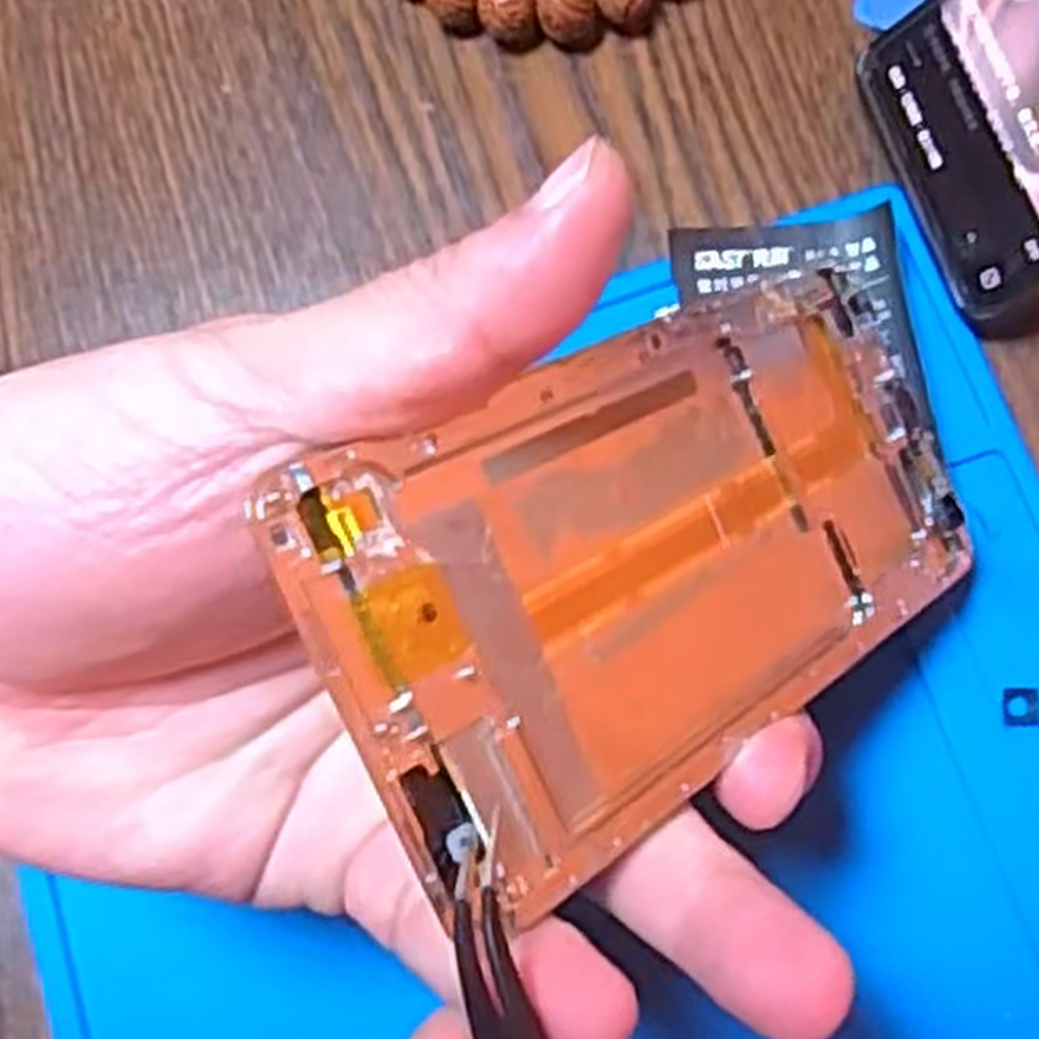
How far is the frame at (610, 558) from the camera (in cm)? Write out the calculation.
Edge pixels: (346, 727), (933, 445)
Real span ≈ 10.9 cm
Apparent span = √((933 - 346)² + (727 - 445)²) = 651 px
Focal length ≈ 1300 px
Distance = focal length × real span / apparent span = 1300 × 10.9 / 651 = 21.8 cm
